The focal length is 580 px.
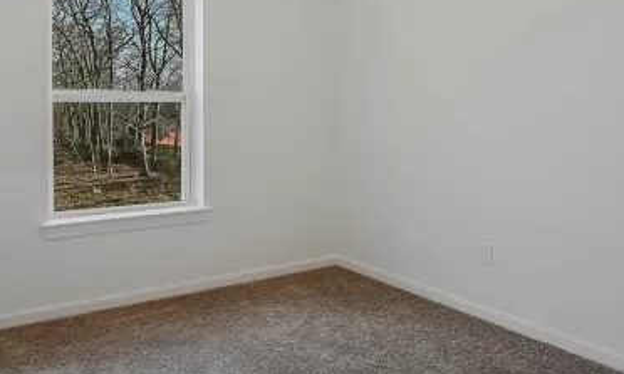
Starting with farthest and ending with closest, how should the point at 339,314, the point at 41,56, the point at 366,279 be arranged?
the point at 366,279 > the point at 339,314 > the point at 41,56

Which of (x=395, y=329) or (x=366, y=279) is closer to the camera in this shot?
(x=395, y=329)

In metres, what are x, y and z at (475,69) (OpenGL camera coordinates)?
(0.90, 0.67, -3.38)

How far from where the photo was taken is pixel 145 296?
11.3ft

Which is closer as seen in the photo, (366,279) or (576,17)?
(576,17)

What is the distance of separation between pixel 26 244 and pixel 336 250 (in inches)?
87.9

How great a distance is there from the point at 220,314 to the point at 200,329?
0.79 feet

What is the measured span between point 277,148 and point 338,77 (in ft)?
2.39

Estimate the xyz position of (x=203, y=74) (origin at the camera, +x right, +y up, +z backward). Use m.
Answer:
(-0.70, 0.72, -3.56)

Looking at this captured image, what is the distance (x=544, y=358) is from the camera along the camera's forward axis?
2.98 metres

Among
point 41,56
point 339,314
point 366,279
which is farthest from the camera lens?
point 366,279

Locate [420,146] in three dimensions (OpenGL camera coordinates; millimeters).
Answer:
(651, 262, -3734)

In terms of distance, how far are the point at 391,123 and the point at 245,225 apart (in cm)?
118

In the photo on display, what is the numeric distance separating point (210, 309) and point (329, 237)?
1253 mm

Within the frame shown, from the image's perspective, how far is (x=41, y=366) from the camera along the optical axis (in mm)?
2533

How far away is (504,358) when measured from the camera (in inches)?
116

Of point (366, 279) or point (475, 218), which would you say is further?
point (366, 279)

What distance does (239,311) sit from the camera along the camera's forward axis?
338cm

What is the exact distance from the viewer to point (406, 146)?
12.5ft

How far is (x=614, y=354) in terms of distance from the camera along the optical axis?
2.92m

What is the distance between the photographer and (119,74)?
3.37 metres

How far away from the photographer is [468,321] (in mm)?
3428

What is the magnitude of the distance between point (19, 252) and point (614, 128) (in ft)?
9.82
